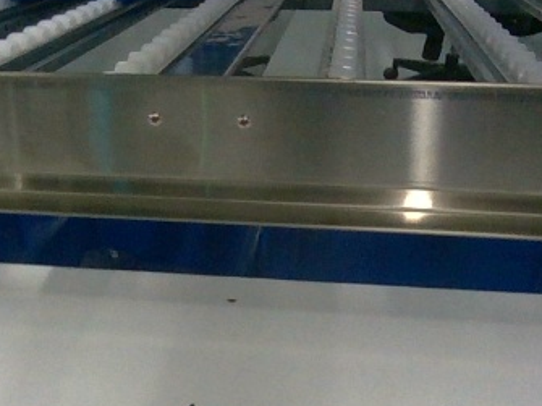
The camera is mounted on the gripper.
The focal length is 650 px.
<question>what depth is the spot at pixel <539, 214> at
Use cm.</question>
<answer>roughly 42 cm</answer>
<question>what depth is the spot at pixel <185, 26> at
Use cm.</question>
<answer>roughly 60 cm</answer>
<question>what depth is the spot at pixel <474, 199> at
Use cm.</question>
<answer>roughly 42 cm</answer>
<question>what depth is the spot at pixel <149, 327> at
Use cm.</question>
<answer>roughly 47 cm</answer>
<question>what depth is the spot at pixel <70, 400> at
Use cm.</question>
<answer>roughly 42 cm</answer>
